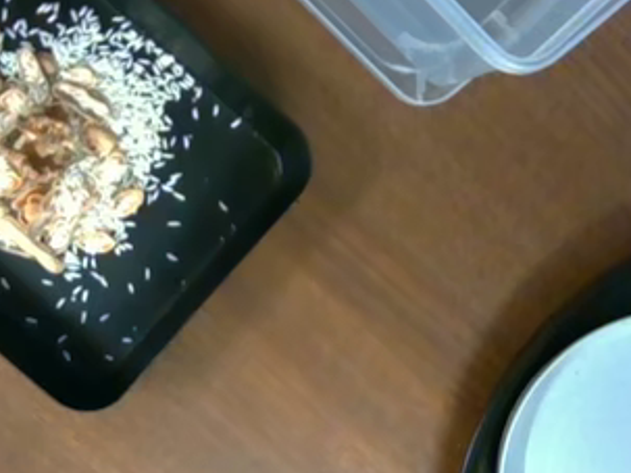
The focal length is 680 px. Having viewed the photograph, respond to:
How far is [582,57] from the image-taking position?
0.415 m

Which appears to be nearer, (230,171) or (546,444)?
(230,171)

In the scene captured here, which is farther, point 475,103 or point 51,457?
point 475,103

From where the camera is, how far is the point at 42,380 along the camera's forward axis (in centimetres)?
34.7

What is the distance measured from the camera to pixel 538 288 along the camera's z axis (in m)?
0.414

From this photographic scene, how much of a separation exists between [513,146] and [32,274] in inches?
10.99

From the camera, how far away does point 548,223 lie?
414mm

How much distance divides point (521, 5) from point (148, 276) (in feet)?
0.826

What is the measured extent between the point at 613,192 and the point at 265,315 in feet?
0.682

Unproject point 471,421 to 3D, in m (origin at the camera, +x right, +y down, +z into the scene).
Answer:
(0.089, 0.108, 0.409)

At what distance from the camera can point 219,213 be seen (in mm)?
377

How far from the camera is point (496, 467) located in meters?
0.404

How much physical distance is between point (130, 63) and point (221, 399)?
7.68 inches

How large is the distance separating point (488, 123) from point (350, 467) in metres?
0.210

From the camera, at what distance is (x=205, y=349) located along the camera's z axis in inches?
14.98

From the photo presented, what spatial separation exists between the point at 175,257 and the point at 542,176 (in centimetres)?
21.1

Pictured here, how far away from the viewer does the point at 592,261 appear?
419 mm

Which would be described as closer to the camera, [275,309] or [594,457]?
[275,309]

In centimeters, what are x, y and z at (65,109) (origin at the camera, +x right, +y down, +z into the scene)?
(-13.6, -7.0, 35.6)

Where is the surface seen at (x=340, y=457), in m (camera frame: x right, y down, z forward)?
(0.014, 0.129, 0.396)

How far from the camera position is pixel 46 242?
356 mm
